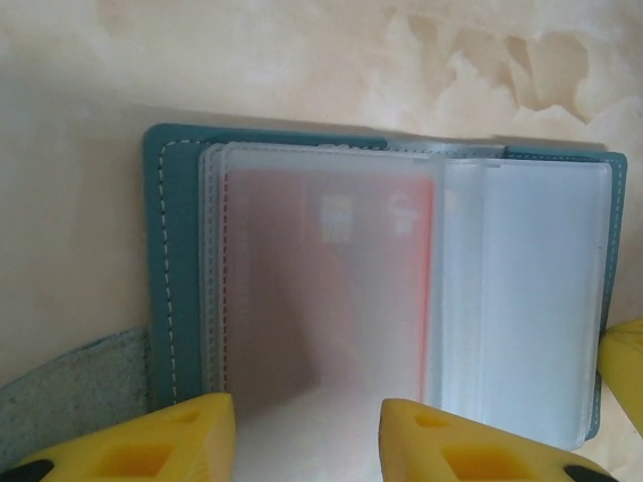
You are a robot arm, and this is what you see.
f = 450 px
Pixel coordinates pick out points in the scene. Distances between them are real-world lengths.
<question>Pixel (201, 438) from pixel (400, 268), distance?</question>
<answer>I get 6.2 cm.</answer>
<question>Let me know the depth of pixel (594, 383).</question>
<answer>About 16.0 cm from the camera.</answer>
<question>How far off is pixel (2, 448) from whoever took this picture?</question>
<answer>7.8 cm from the camera.</answer>
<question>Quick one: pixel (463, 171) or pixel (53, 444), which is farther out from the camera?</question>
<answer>That would be pixel (463, 171).</answer>
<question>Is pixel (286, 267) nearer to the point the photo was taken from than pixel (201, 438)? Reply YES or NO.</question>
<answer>NO</answer>
